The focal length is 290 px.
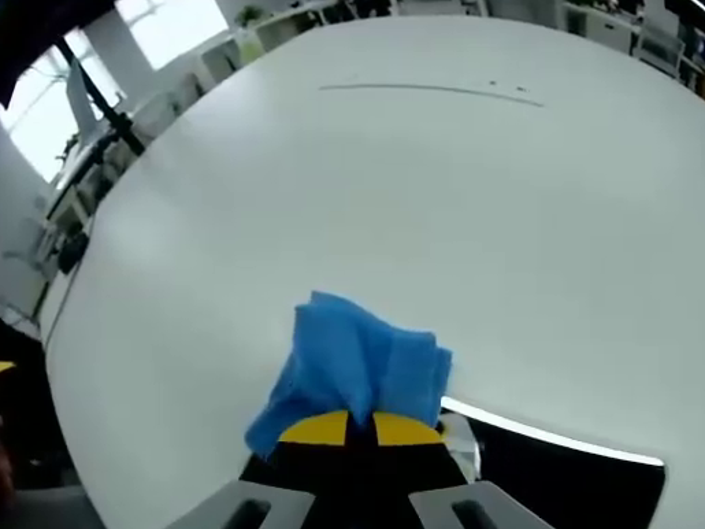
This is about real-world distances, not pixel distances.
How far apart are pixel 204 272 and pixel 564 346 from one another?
25.1 centimetres

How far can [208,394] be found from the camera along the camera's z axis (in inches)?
6.00

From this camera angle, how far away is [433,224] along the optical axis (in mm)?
179

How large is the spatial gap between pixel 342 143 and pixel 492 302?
196 mm

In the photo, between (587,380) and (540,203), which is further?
(540,203)

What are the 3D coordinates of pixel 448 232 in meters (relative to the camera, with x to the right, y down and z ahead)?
(0.060, -0.020, 0.173)

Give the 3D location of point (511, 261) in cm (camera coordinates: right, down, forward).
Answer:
(9.2, -0.3, 15.1)

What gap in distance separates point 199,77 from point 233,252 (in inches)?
201.46

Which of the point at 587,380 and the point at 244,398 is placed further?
the point at 244,398

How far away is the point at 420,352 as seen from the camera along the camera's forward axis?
10.8 centimetres

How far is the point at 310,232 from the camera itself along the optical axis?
202mm

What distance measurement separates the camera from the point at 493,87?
0.269 m

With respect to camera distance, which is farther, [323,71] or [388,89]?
[323,71]

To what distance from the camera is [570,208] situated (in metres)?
0.158

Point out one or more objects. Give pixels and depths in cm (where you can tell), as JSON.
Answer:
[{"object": "mirror", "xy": [550, 489]}, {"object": "window", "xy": [167, 17]}, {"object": "cloth", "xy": [359, 366], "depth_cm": 11.6}]

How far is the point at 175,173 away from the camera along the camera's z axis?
13.68 inches

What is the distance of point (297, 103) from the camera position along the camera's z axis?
348 mm

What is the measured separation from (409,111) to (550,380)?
0.265m
